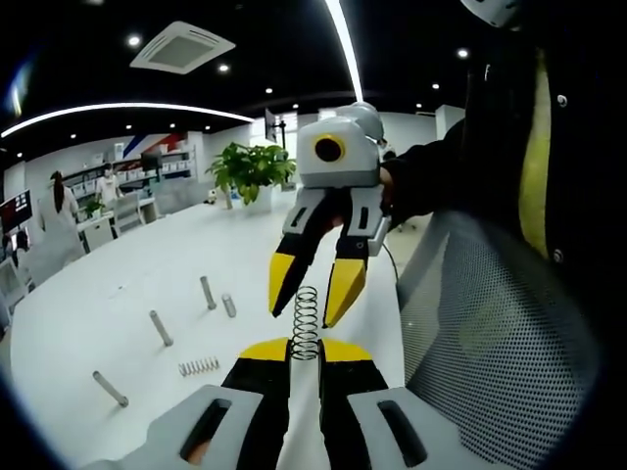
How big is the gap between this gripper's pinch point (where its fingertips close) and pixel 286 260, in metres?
0.07

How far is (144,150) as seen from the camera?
3.90 m

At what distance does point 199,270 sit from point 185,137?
6821 mm

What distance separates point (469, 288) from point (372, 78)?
14.894ft

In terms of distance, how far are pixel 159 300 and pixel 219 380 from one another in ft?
0.78

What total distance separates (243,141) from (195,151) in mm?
1635

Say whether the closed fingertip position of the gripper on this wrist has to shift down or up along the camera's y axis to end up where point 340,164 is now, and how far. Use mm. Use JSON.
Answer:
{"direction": "up", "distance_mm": 128}

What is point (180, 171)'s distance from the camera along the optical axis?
505.2 cm

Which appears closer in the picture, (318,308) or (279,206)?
(318,308)

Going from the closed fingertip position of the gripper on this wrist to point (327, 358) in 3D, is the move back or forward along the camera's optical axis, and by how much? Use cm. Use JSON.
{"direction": "back", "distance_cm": 3.4}

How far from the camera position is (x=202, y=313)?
294mm

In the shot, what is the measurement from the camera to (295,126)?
202.75 inches

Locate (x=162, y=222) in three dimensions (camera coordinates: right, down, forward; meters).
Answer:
(-0.810, -0.116, 0.931)

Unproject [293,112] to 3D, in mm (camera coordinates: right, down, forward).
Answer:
(-443, -3741, 5022)

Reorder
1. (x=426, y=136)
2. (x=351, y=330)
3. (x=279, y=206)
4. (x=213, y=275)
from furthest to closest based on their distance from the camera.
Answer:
(x=426, y=136), (x=279, y=206), (x=213, y=275), (x=351, y=330)

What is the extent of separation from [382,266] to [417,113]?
550.7 cm

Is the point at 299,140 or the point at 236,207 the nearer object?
the point at 299,140

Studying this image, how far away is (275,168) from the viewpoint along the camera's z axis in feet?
2.72

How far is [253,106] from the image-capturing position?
178.02 inches

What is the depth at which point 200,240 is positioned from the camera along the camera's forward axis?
2.046 ft

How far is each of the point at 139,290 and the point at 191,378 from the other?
0.963ft

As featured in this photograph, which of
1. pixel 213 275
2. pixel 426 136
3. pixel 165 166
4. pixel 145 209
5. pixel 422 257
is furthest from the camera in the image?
pixel 165 166

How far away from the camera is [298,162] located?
186mm

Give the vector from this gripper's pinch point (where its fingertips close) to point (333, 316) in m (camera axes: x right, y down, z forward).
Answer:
(0.012, -0.013, 0.007)

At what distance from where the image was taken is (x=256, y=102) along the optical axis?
4444 mm

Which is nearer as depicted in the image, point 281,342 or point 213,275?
point 281,342

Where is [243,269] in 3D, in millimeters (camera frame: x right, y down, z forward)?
(-143, 57, 433)
